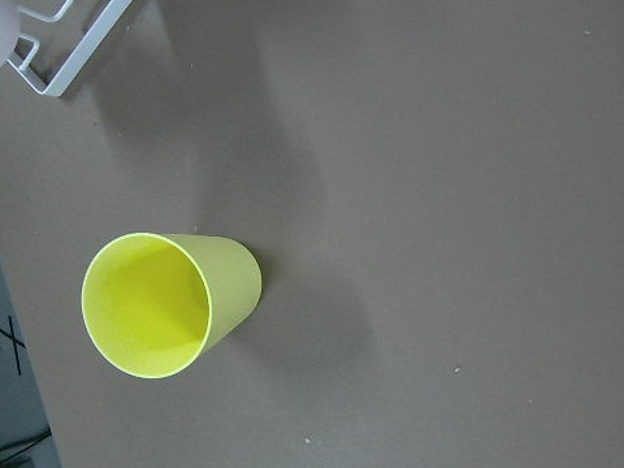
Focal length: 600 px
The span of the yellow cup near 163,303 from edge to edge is 96 millimetres.
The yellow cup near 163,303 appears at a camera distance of 373 millimetres.
